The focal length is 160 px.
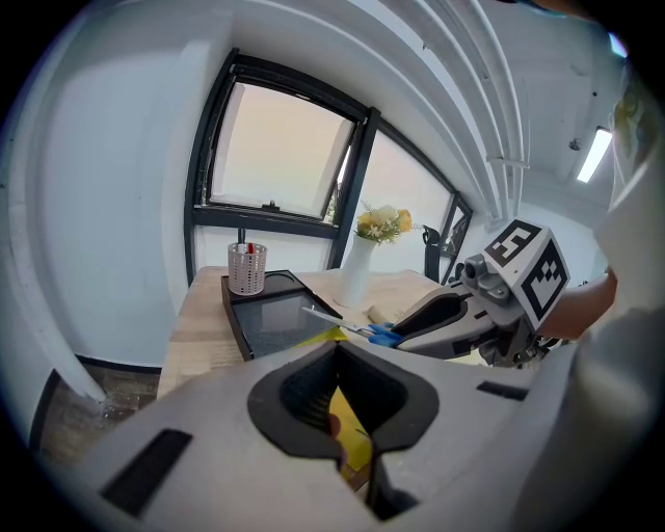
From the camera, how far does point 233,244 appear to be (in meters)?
0.319

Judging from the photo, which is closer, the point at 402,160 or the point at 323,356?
the point at 323,356

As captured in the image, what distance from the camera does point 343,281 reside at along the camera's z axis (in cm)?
50.7

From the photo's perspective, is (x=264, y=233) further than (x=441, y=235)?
No

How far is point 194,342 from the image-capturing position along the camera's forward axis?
241 mm

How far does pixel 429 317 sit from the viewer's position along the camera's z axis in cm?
17.7

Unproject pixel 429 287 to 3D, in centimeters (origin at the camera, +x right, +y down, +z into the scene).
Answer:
(62.1, 14.4, 91.2)

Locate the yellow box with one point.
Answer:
(350, 443)

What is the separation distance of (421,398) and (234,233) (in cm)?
97.0

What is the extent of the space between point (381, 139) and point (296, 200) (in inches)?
31.81

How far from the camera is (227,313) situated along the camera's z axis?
33.0 centimetres

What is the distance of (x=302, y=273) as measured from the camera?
0.667 meters

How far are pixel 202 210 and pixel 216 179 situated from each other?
0.263 metres

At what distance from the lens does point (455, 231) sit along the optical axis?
7.271ft

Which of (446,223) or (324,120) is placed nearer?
(324,120)

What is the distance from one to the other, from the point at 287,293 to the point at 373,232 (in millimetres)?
274

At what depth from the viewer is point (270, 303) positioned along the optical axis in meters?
0.339

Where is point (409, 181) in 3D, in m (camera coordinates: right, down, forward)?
(0.723, -0.789, 1.288)
